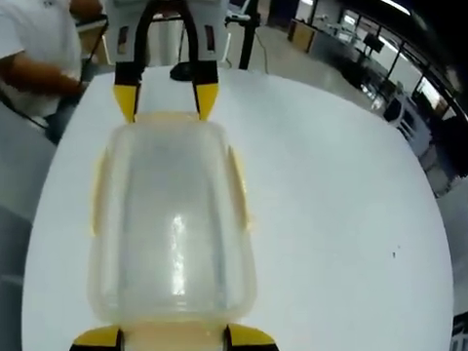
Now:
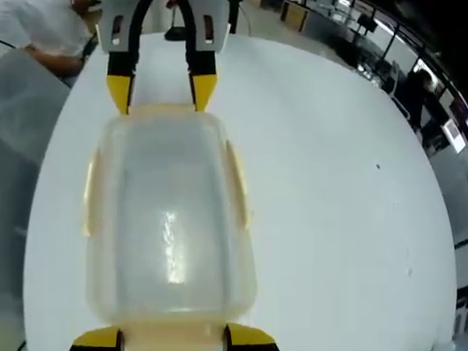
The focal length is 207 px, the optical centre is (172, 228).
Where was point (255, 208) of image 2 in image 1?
hidden
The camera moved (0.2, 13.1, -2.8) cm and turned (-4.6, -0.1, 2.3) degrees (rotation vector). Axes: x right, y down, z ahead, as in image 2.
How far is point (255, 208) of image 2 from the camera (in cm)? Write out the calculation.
Same point in image 1: hidden, so can't triangulate
Depth ≈ 21.5 cm
